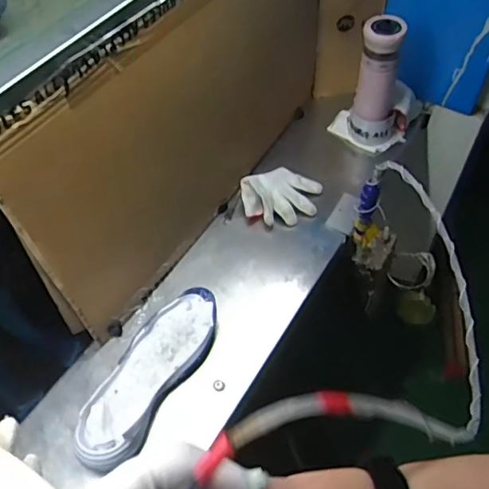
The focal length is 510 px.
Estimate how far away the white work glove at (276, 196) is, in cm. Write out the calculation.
Endpoints: (240, 188), (323, 188)
Actual size ≈ 15.0 cm
Apparent size = 323 - 240 = 83 px
Distance = focal length * actual size / apparent size = 510 * 15.0 / 83 = 92.2 cm
